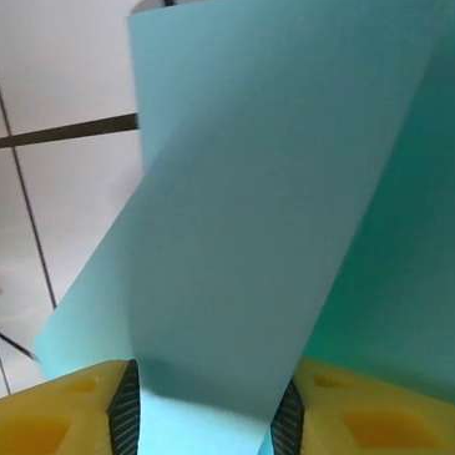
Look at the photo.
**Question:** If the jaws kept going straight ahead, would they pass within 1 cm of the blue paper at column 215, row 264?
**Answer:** no

